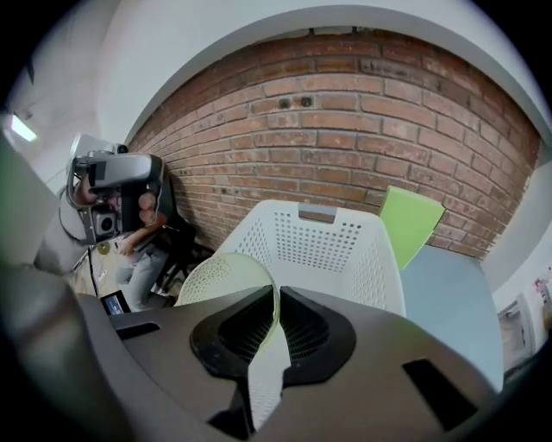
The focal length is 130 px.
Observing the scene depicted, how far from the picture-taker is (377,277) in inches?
6.58

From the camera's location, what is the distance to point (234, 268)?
128 mm

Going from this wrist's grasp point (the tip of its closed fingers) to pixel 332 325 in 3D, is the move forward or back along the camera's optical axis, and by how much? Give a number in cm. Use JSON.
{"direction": "back", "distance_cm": 5.5}

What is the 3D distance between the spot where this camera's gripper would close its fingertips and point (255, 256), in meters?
0.190

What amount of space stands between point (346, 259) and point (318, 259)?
0.073 meters

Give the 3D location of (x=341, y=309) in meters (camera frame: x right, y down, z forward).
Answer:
(0.039, 0.052, 0.064)

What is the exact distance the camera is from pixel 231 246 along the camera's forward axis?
21.2 centimetres

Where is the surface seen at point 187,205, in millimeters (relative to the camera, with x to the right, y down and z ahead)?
(-781, -160, 1022)

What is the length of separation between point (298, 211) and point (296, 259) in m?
0.162

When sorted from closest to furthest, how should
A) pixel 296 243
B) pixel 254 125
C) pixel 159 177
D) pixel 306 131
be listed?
pixel 296 243
pixel 306 131
pixel 254 125
pixel 159 177

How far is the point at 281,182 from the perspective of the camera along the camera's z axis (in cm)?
52.4

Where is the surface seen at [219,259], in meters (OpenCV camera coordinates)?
(-0.058, 0.038, 0.125)

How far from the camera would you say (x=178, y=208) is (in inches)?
46.32

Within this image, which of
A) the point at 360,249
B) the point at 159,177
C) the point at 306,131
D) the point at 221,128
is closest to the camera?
the point at 360,249

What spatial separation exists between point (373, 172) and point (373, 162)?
1.24 inches

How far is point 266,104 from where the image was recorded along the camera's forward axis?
1.155 feet

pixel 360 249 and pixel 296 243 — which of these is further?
pixel 296 243

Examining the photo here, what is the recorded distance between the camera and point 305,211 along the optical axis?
0.918 feet

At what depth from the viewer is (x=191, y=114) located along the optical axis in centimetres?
47.2

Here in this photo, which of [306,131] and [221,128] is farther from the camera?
[221,128]

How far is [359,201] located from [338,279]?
289 mm

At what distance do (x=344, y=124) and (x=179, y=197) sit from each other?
4.199ft

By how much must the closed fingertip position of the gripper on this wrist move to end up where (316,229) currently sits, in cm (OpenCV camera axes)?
(9.8, -3.9, 17.7)

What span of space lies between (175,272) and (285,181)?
1.398 metres

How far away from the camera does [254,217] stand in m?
0.268

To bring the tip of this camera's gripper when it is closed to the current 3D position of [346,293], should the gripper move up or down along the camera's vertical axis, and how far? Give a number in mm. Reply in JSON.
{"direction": "down", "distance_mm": 129}

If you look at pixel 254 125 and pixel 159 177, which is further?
pixel 159 177
